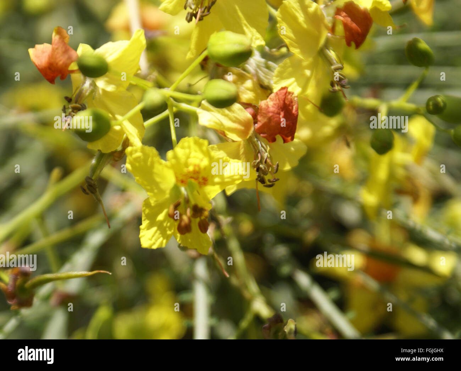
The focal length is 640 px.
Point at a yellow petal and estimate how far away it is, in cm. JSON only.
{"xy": [121, 61], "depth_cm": 11.4}
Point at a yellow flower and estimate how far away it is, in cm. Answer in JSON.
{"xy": [113, 89], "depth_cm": 11.5}
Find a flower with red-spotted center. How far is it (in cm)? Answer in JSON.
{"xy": [178, 191], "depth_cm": 11.8}
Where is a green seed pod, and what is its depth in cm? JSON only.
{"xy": [229, 48], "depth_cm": 10.8}
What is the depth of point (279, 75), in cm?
11.7
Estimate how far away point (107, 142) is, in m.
0.111
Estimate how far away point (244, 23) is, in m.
0.117
